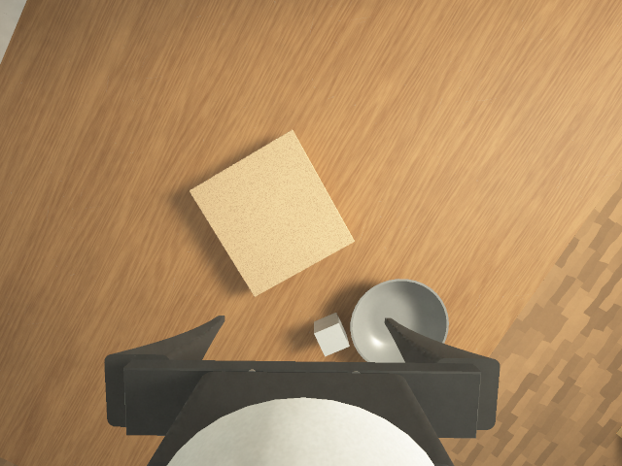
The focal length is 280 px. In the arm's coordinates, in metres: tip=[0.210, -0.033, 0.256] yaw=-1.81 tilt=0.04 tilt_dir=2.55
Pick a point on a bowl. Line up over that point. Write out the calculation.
Bowl: at (398, 306)
Spot straight below the gripper: (308, 249)
Offset right in the image ≈ 0.137 m
Offset up in the image ≈ -0.087 m
Image right, in the arm's axes = (cos(yaw), sin(yaw)) = (cos(-1.81), sin(-1.81)) = (-0.237, -0.972)
Image up, in the arm's axes = (-sin(yaw), cos(yaw)) = (0.972, -0.237)
Move = offset right * image right + offset up * image up = 0.137 * (-0.237, -0.972) + (-0.087) * (0.972, -0.237) = (-0.117, -0.113) m
Goal = tip + move = (0.210, -0.033) + (-0.117, -0.113) = (0.093, -0.146) m
Distance to move = sqrt((-0.117)^2 + (-0.113)^2) = 0.163 m
Lined up before moving (within 0.02 m)? 0.163 >= 0.02, so no
